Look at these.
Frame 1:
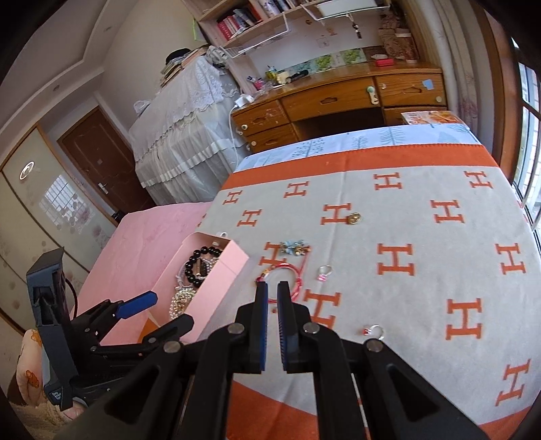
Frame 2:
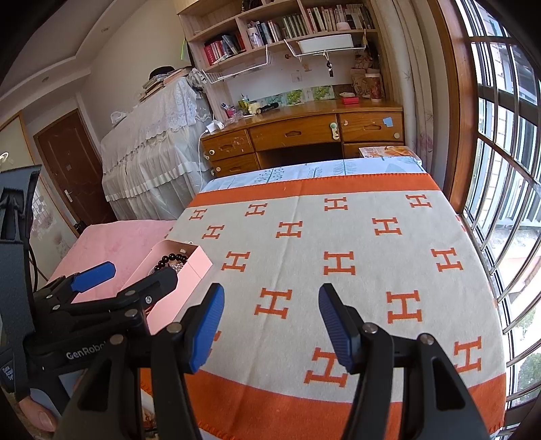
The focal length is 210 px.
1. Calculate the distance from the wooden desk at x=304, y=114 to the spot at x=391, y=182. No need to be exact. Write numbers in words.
Seven hundred nine millimetres.
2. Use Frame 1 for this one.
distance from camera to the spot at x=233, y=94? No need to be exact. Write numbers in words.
One thousand one hundred sixty-seven millimetres.
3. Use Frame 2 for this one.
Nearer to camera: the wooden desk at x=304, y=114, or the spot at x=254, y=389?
The spot at x=254, y=389.
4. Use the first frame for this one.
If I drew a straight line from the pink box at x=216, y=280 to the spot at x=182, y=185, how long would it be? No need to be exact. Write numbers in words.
One thousand six hundred ten millimetres.
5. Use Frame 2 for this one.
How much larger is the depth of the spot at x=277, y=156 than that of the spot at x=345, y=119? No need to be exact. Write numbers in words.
Three hundred ten millimetres.
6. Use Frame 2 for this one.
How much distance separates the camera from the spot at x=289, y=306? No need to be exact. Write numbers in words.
Two hundred sixty millimetres.
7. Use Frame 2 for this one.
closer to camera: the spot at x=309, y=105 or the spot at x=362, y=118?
The spot at x=362, y=118.
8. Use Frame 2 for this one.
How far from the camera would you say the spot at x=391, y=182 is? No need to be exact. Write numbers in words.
Three hundred ninety-eight millimetres.
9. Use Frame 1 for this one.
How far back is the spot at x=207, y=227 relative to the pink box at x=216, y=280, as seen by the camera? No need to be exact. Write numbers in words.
One hundred sixty-nine millimetres.
